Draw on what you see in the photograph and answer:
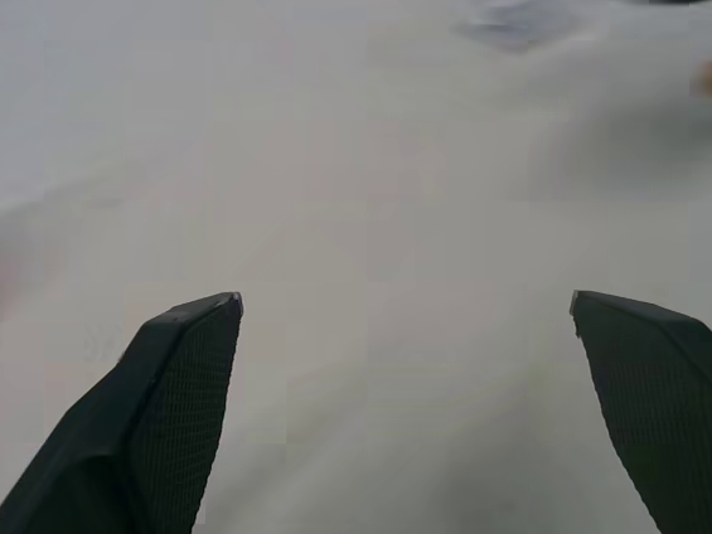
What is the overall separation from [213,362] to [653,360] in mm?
70

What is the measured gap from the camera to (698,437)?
0.065 meters

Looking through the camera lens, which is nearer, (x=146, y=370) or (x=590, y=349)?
(x=146, y=370)

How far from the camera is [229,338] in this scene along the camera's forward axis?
0.317 feet

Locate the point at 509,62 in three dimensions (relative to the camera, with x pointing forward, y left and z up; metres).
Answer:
(0.352, -0.110, 0.147)

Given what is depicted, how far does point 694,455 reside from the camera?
6.5 cm

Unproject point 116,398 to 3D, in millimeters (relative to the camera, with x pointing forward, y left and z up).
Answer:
(63, 30, -17)

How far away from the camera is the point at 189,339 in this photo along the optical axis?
0.076 metres

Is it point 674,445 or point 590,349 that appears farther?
point 590,349

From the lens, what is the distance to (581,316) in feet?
0.332

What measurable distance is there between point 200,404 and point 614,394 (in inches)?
2.73

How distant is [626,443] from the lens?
82mm

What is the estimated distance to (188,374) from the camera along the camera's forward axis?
0.244 feet

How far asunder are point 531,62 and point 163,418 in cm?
36.2

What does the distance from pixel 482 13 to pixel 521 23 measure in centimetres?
3.4

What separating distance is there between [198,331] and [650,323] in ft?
0.230

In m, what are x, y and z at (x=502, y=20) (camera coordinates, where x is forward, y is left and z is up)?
(0.395, -0.117, 0.198)

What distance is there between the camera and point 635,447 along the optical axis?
0.260 feet

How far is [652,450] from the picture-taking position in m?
0.075
